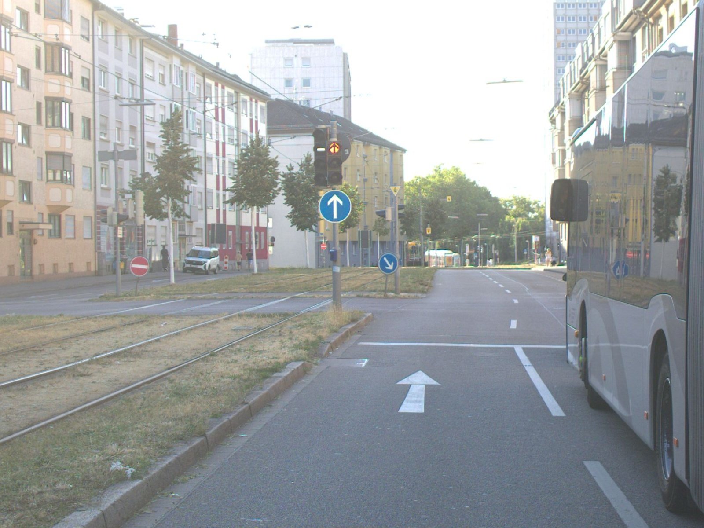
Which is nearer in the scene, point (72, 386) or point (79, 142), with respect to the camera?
point (72, 386)

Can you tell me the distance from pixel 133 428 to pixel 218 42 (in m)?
18.2

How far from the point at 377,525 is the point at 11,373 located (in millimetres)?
10970

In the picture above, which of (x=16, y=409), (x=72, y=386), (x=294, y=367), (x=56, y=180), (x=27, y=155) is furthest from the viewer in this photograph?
(x=56, y=180)

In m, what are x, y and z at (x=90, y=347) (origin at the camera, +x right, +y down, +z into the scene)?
(-3.99, 1.27, 22.97)

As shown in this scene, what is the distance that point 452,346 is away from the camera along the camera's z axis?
23.8 m

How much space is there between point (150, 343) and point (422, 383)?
7.48 m

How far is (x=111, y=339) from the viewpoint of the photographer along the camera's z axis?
82.1ft

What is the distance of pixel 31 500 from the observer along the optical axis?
8.26m

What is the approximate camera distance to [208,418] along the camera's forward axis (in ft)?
39.7

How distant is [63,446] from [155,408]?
2.45m

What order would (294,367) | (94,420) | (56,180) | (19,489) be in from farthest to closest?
(56,180) > (294,367) > (94,420) > (19,489)

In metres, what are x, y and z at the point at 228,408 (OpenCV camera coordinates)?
(-1.05, 1.22, 12.82)

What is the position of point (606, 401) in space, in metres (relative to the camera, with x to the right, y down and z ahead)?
(2.39, 1.29, 14.20)

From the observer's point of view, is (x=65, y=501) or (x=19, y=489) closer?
(x=65, y=501)

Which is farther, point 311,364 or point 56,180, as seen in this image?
point 56,180

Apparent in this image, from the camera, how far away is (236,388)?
1483 cm

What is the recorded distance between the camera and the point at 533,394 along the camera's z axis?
16.1 meters

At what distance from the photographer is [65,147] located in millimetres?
76798

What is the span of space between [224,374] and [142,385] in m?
0.97

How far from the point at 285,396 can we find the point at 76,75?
64367 mm

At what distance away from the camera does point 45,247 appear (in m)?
74.3

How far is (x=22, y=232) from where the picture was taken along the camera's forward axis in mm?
70374
